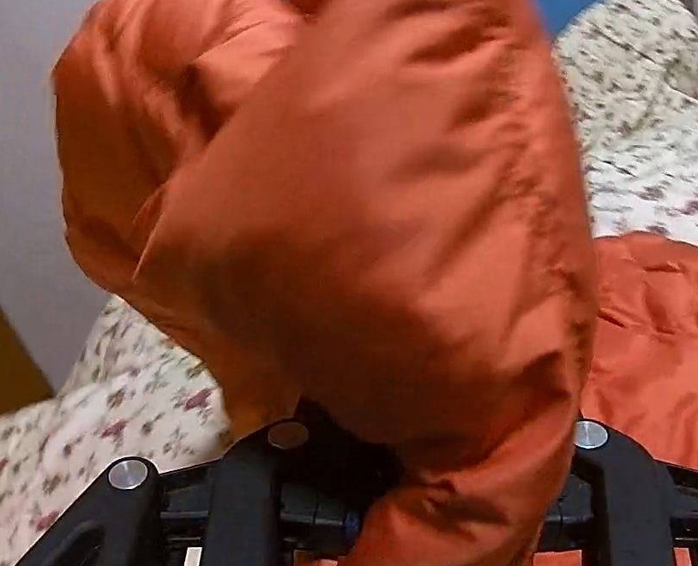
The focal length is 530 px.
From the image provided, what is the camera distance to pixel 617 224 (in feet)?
1.466

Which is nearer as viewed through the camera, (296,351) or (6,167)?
(296,351)

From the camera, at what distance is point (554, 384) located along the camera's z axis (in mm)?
63

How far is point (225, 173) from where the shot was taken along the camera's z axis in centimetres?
6.6

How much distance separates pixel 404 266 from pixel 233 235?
0.86 inches

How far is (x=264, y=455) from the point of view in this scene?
0.083 m

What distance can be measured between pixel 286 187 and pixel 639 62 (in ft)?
3.867

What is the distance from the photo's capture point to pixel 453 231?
0.194 ft

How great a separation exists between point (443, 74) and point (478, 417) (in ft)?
0.139

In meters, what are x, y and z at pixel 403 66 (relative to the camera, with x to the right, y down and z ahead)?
(0.006, -0.026, 0.059)

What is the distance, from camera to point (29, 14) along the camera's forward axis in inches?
46.17

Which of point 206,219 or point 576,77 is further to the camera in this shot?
point 576,77

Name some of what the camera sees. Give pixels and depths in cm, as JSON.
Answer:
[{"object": "rumpled flowered quilt", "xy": [696, 63], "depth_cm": 84.9}, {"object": "jacket", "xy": [337, 181], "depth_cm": 5.8}]

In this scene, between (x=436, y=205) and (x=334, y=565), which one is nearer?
(x=436, y=205)

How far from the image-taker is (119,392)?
0.526 m

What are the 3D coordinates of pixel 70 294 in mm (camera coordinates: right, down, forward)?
(-907, 65, 1552)

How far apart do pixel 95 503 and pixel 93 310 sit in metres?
1.709

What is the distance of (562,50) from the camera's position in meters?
0.993
